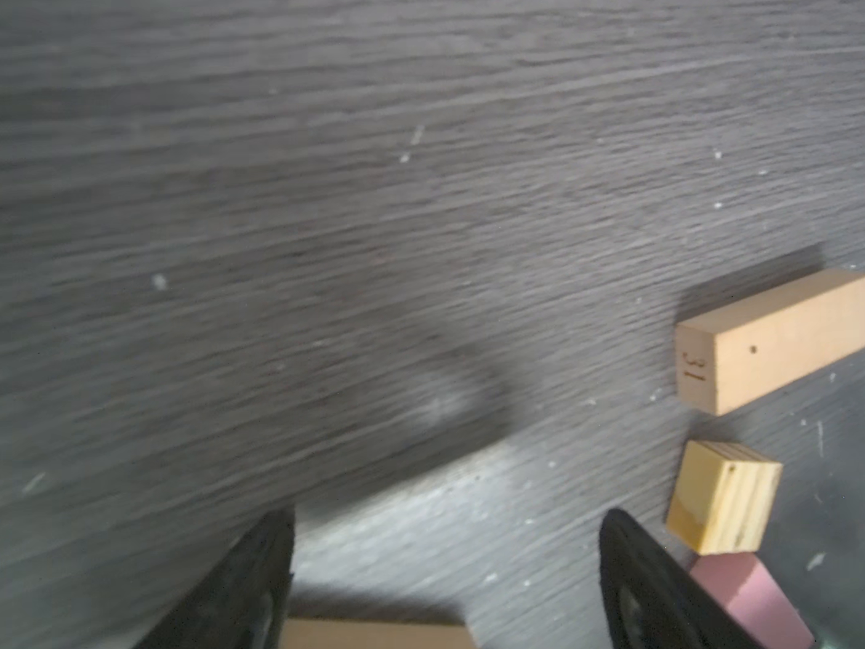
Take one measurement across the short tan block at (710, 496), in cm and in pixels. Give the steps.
Actual span ≈ 3.2 cm
Opposite edges: (675, 486), (770, 513)
Span in the image = √((770 − 675)² + (513 − 486)²) = 99 px
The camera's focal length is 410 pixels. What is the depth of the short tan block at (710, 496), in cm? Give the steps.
Distance = focal length × actual span / span in the image = 410 × 3.2 / 99 = 13.3 cm
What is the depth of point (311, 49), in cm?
8.4
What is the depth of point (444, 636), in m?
0.112
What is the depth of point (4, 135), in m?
0.070
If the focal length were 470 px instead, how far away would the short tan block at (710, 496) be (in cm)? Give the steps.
Distance = focal length × actual span / span in the image = 470 × 3.2 / 99 = 15.2 cm
